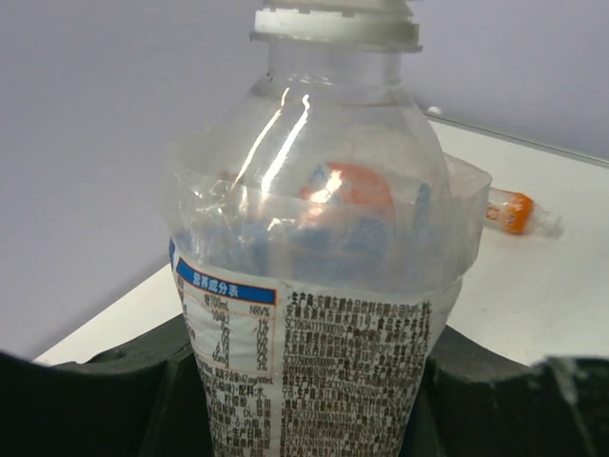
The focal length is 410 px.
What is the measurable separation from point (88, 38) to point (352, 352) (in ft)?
2.24

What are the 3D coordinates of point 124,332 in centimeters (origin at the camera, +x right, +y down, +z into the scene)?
(-30.6, 17.8, 71.8)

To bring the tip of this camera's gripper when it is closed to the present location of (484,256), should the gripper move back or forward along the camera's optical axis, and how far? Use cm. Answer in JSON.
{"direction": "forward", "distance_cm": 50.0}

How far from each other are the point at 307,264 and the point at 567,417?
3.8 cm

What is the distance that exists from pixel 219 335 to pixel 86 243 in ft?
2.40

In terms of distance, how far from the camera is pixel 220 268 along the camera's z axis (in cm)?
6.5

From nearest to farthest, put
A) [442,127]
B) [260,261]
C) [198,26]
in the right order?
[260,261] < [198,26] < [442,127]

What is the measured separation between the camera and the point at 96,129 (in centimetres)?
65.2

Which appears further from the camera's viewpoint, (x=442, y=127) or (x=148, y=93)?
(x=442, y=127)

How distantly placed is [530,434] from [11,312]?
80.9cm

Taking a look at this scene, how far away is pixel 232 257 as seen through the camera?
0.06 metres

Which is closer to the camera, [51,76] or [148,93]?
[51,76]

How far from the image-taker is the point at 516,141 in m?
0.86

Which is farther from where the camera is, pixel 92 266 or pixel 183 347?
pixel 92 266

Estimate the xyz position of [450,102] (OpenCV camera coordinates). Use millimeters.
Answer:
(362, -311, 996)

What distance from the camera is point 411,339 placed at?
6.3 cm

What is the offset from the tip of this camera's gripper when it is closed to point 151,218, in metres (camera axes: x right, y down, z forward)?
(-0.282, -0.037, 0.622)

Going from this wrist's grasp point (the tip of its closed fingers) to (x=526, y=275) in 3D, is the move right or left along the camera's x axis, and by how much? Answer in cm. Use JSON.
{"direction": "right", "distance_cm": 33.5}

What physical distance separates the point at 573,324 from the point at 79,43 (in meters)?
0.78

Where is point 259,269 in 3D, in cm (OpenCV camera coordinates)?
(-0.7, 0.6, 6.3)

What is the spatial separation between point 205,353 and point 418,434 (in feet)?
0.13

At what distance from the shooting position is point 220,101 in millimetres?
769

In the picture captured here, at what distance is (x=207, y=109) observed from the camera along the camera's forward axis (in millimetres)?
761

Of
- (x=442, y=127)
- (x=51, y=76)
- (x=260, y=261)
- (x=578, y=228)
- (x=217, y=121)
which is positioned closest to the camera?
(x=260, y=261)

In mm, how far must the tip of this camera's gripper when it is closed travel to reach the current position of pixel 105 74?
618

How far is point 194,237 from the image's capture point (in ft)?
0.22

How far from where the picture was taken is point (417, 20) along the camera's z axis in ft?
3.09
